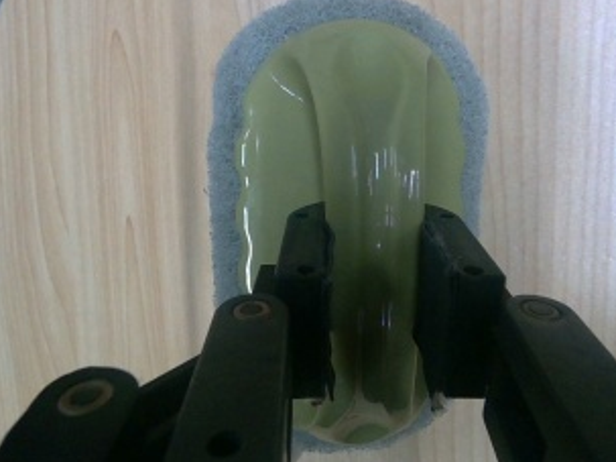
Tell me the distance between the spot at pixel (584, 334) and the spot at pixel (53, 275). Measure in millimetres. Leave out the unit.
=> 283
quick check: the spot at pixel (53, 275) or the spot at pixel (584, 334) closer to cam?
=> spot at pixel (584, 334)
Find the depth of the spot at pixel (157, 412). Measure in millimetres. Leave out the unit.
=> 66
how far away is the spot at pixel (153, 399) from the spot at pixel (47, 174)
Measure in millimetres. Leave out the unit.
=> 243
Camera distance of the spot at pixel (47, 174)? Measure in millimetres. Leave out the unit.
=> 263
